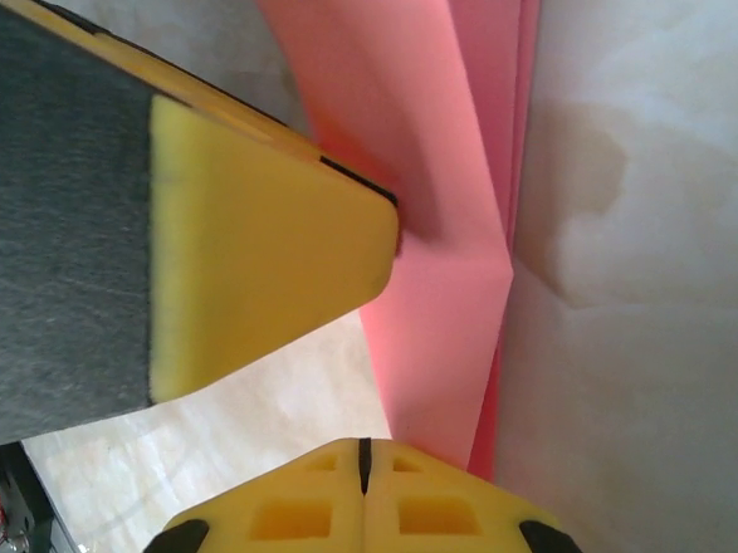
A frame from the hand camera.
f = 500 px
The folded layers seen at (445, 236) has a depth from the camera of 0.087 metres.
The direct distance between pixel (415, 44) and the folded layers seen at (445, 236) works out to 0.033 metres.
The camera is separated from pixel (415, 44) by 0.085 metres.
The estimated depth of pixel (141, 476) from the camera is 0.196 metres.
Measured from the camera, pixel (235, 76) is 0.122 metres away.
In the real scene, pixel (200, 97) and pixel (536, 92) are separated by 0.051 metres, point to point.
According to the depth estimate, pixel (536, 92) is 0.077 metres from the camera.
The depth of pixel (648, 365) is 0.073 metres.
